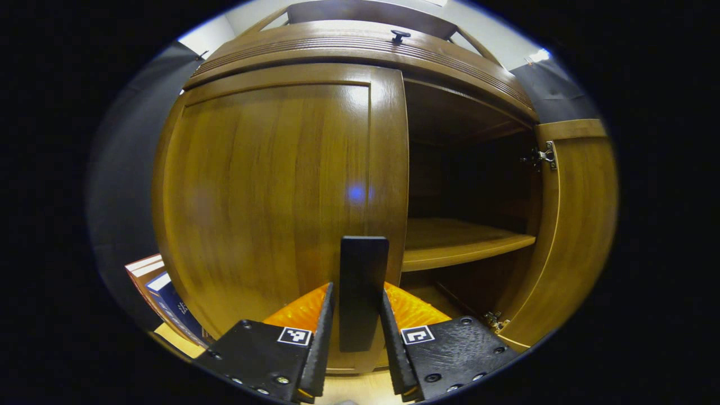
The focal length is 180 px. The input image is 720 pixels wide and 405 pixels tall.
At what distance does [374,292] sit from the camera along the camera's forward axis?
0.371 ft

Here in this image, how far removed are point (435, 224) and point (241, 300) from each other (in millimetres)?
369

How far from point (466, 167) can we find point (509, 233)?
252 millimetres

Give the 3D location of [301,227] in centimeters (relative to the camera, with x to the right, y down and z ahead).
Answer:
(-4.2, 1.9, 13.0)

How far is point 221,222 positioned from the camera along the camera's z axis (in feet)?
0.40

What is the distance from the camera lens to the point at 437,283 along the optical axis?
505 millimetres

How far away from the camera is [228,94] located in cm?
11.2

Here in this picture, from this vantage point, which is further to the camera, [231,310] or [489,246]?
[489,246]

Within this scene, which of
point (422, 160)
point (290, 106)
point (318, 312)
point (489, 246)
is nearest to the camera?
point (318, 312)

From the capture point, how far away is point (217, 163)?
0.12m

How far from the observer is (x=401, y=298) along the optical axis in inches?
3.99

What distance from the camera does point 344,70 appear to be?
0.12 metres

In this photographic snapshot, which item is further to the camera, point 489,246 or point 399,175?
point 489,246

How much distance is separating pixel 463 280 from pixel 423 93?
0.49 m

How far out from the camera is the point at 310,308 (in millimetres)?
92

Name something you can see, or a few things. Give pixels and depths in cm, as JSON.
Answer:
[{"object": "shelf", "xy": [461, 242], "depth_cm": 20.2}, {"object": "handle", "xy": [363, 292], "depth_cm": 11.3}]

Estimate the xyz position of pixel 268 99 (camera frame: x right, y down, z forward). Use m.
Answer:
(-0.080, -0.107, 0.120)

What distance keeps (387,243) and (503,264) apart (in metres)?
0.33
